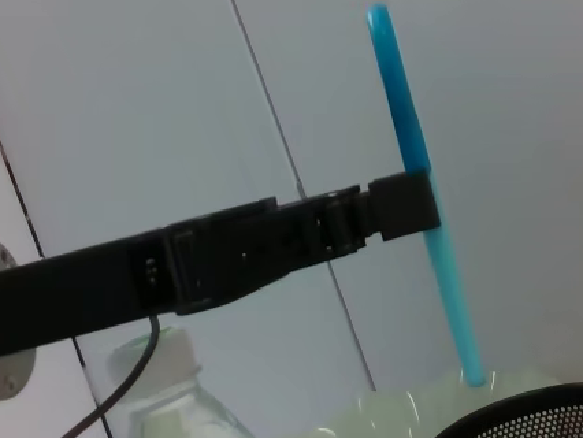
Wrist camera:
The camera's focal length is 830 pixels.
the pale green plate at (456, 400)/pixel (56, 86) farther from lens: Pixel (56, 86).
real distance pixel (225, 433) to the pale green plate at (456, 400): 280 millimeters.
viewer distance to pixel (249, 106): 621 millimeters.
